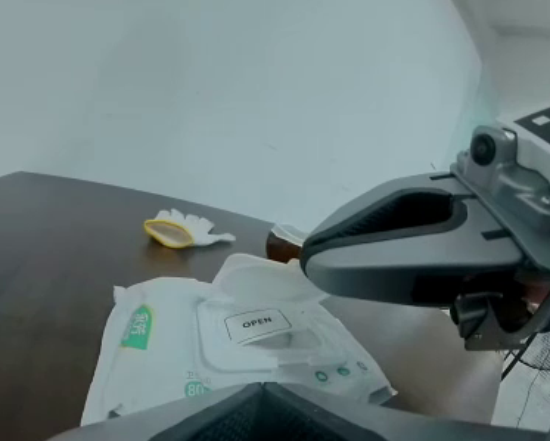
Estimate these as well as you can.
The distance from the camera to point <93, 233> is 276 millimetres.
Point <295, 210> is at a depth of 958 millimetres.
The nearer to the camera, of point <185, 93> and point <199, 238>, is point <199, 238>.
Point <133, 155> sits 615 millimetres from the camera.
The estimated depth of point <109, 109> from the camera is 549 millimetres.
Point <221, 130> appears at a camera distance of 726 millimetres.
